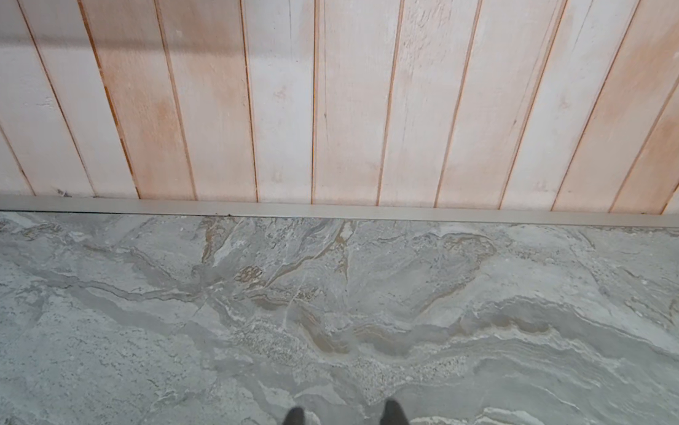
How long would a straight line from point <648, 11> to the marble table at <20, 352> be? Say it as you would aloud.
Fifty-seven centimetres.
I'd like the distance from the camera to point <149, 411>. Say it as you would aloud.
Thirty centimetres.
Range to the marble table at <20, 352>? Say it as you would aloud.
Thirty-three centimetres.
